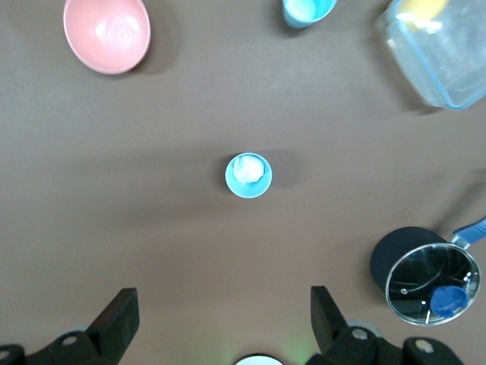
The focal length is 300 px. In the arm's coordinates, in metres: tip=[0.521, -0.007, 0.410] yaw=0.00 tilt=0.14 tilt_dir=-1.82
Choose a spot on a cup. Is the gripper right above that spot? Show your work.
Cup: at (248, 171)
Going straight down, the gripper lands at: (243, 164)
Offset right in the image ~ 0.009 m
Offset up in the image ~ -0.013 m
Image right, in the arm's axes = (cos(yaw), sin(yaw)) = (cos(0.00), sin(0.00)) = (1.000, 0.000)
Image up, in the arm's axes = (-sin(yaw), cos(yaw)) = (0.000, 1.000)
Move = offset right * image right + offset up * image up = 0.009 * (1.000, 0.000) + (-0.013) * (0.000, 1.000) = (0.009, -0.013) m
Goal = tip + move = (0.521, -0.007) + (0.009, -0.013) = (0.530, -0.020) m
Length of the move = sqrt(0.009**2 + (-0.013)**2) = 0.016 m
Lined up (within 0.02 m)? 0.016 < 0.02, so yes
